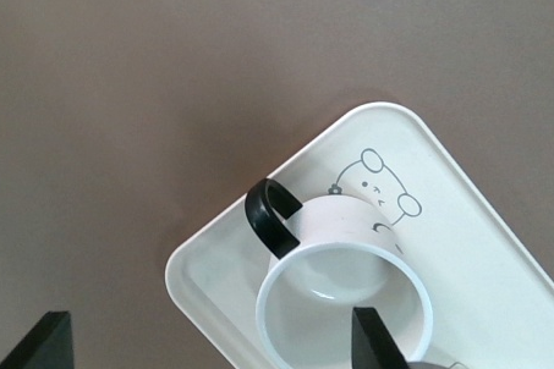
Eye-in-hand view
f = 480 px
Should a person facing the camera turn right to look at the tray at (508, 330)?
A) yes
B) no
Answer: B
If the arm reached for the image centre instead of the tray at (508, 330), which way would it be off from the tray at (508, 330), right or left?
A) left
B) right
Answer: A
